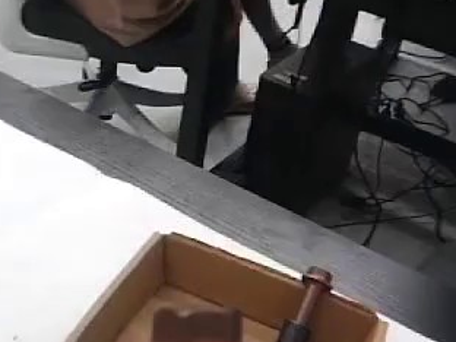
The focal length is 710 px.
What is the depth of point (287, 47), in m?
2.167
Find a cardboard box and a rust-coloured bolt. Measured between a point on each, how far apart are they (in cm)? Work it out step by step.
Cardboard box: pixel (176, 271), depth ≈ 48.3 cm
Rust-coloured bolt: pixel (319, 281), depth ≈ 44.2 cm
Gap across the image ≈ 9.0 cm
Depth gap = 48.3 - 44.2 = 4.1 cm
Total distance = √(gap across the image² + depth gap²) = √(9.0² + 4.1²) = 9.9 cm
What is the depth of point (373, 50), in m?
2.034
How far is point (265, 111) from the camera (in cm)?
174.5
